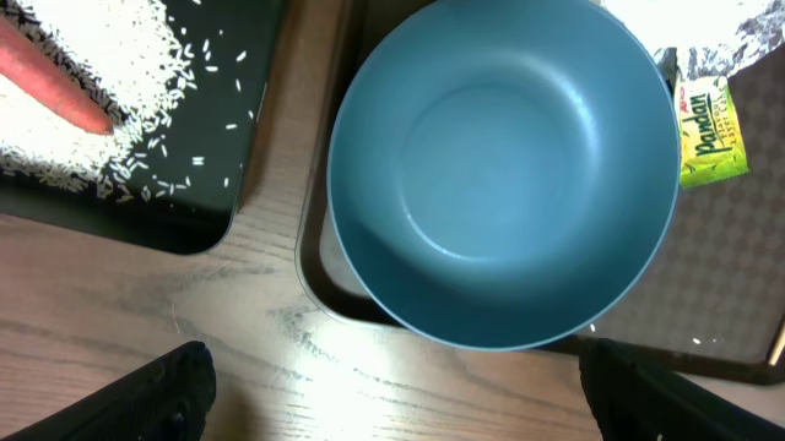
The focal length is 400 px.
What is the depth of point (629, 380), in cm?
7.4
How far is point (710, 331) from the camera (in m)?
0.311
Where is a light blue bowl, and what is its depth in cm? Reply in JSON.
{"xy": [503, 178], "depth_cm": 27.1}
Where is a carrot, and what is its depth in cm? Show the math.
Position in the image: (28, 67)
Opposite edges: (34, 98), (58, 71)
Span in the image = sqrt((58 - 34)^2 + (98 - 71)^2) = 36 px
Real span: about 1.9 cm
Depth = focal length * real span / span in the image = 400 * 1.9 / 36 = 21.1 cm
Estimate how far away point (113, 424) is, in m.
0.068
